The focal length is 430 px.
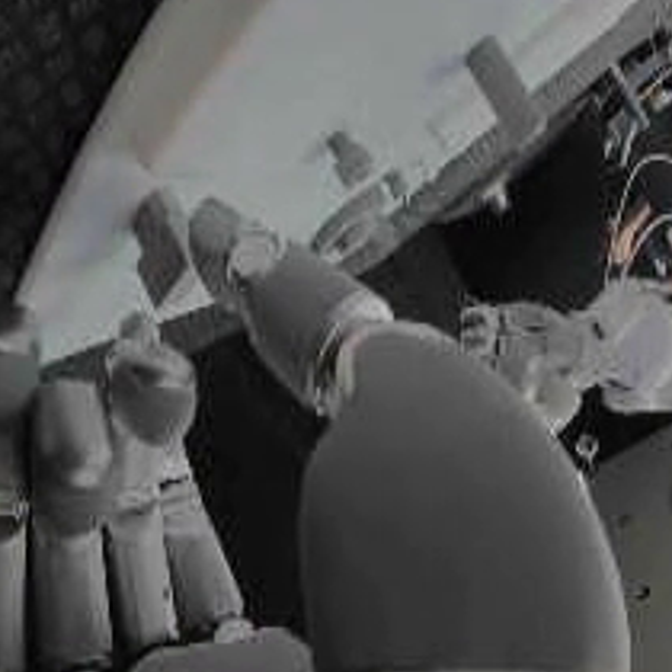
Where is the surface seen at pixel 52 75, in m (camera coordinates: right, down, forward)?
(-0.056, -0.046, 0.071)

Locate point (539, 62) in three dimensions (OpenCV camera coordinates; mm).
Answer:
(155, -162, 287)

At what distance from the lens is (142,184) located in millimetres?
113

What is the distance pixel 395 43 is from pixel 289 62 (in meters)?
0.042

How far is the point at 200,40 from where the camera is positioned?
76 millimetres

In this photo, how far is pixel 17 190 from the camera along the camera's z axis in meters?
0.085

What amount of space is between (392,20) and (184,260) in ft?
0.255

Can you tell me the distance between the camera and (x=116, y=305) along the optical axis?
17.0 centimetres

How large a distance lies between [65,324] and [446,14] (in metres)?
0.163

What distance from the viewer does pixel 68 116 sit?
3.24 inches

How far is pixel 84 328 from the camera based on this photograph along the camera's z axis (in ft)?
0.538

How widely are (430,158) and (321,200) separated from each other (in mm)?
144

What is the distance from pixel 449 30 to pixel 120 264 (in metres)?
0.132

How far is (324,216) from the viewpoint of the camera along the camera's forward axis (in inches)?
11.03

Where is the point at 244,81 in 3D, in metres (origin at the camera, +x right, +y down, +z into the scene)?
(-0.018, -0.045, 0.087)

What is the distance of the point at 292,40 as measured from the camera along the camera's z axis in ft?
0.282

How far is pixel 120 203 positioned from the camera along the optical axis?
11.3 cm

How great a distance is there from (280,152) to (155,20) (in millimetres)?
55
